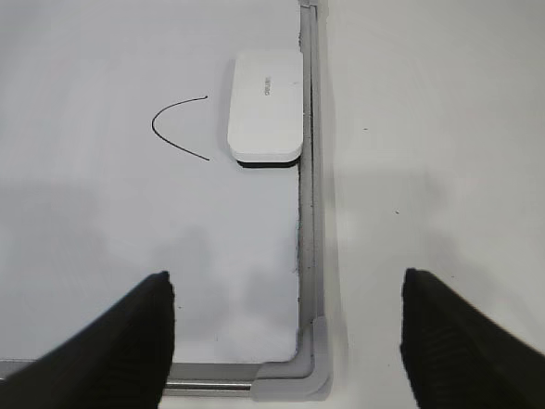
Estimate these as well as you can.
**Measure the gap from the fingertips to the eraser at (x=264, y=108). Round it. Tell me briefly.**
Close to 28 centimetres.

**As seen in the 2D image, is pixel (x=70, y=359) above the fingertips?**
No.

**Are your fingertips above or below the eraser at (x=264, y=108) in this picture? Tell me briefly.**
In the picture, the fingertips are below the eraser at (x=264, y=108).

